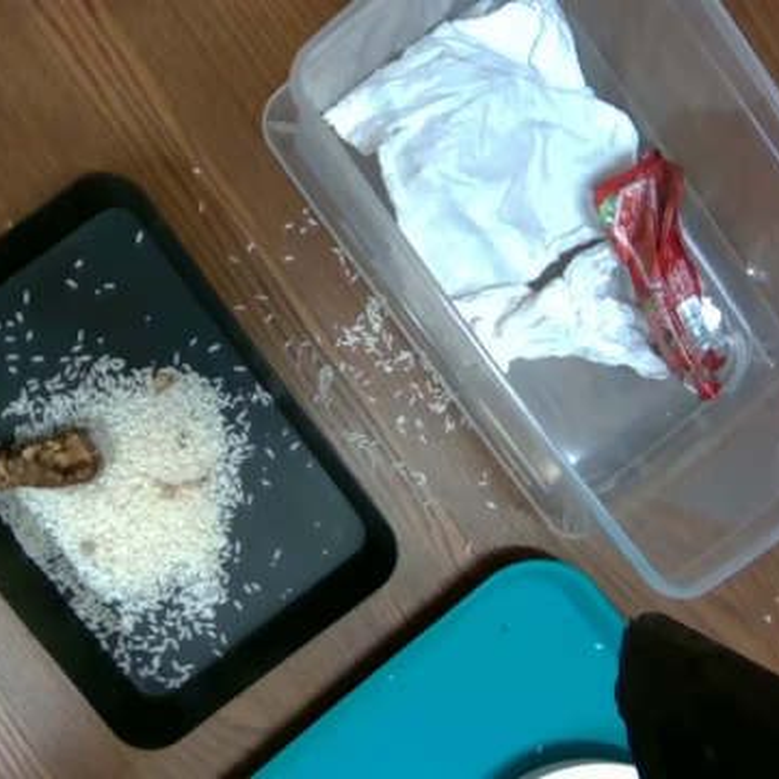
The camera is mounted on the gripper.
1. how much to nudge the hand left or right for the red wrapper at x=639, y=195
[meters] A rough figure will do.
Right: 0.19 m.
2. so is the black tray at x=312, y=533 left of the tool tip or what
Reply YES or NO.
NO.
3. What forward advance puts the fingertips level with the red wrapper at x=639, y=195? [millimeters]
319 mm.
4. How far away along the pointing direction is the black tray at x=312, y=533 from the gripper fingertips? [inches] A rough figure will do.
10 in.
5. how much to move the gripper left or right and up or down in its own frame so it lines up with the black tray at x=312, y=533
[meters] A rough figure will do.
Right: 0.01 m; down: 0.18 m.
